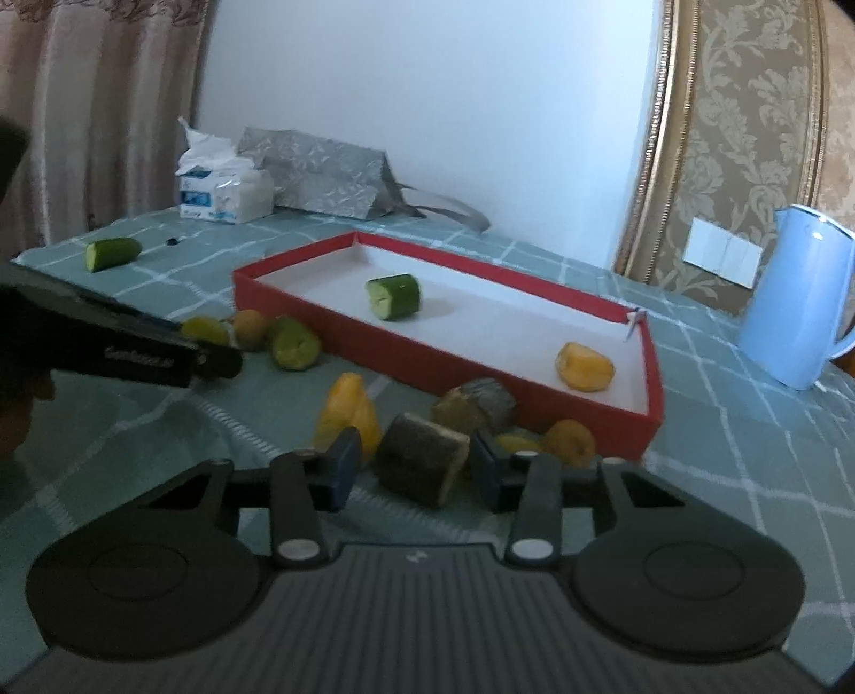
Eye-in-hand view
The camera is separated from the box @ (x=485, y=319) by 35 centimeters.
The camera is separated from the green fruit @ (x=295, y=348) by 24 centimeters.
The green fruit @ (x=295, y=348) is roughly 3 centimeters across.
